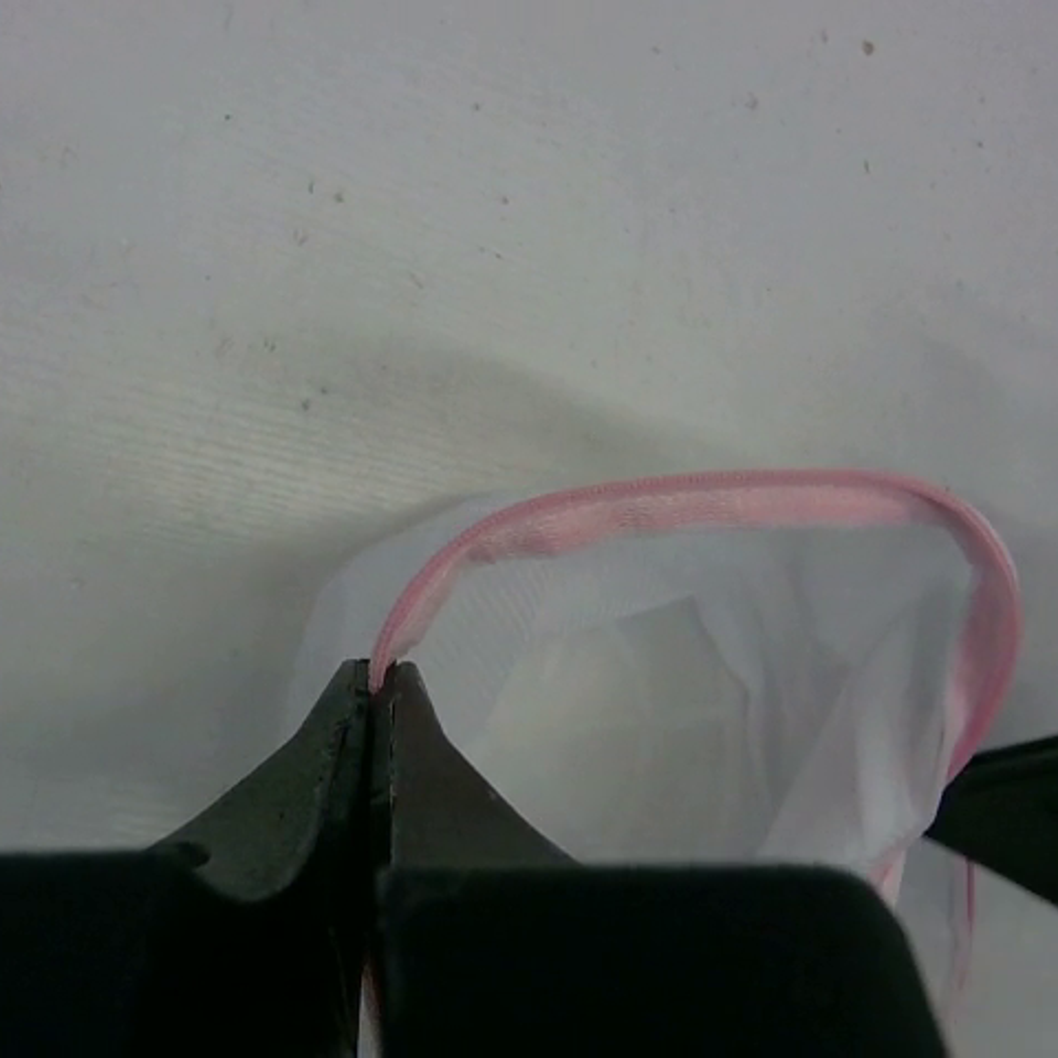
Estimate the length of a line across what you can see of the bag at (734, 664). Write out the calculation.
Actual size ≈ 18.0 cm
Edges: (391, 539), (971, 751)
Size in the image = √((971 − 391)² + (751 − 539)²) = 618 px
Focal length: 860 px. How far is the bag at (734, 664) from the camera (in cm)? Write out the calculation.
Depth = focal length × actual size ÷ size in the image = 860 × 18.0 ÷ 618 = 25.0 cm
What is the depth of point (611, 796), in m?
0.259
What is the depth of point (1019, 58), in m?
0.371
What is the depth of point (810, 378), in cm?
30.8
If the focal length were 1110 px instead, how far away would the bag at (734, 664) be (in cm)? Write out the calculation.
Depth = focal length × actual size ÷ size in the image = 1110 × 18.0 ÷ 618 = 32.3 cm
